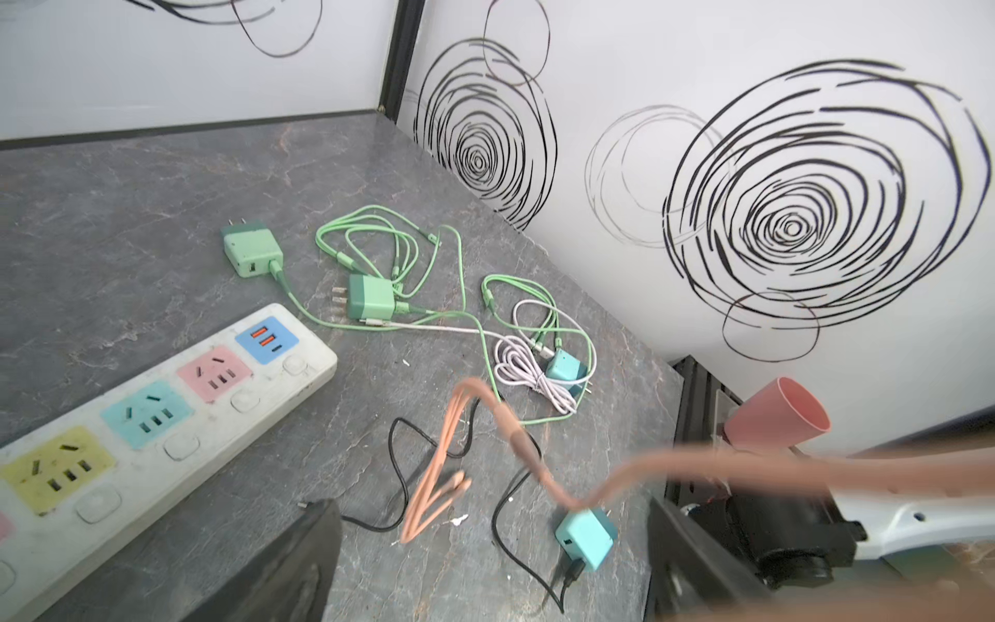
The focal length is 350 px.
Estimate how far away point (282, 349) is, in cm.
29.1
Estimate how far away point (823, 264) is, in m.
0.473
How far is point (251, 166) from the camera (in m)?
0.437
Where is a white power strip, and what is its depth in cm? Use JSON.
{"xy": [171, 424], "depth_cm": 23.1}
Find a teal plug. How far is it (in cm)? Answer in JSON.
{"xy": [585, 532], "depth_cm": 31.7}
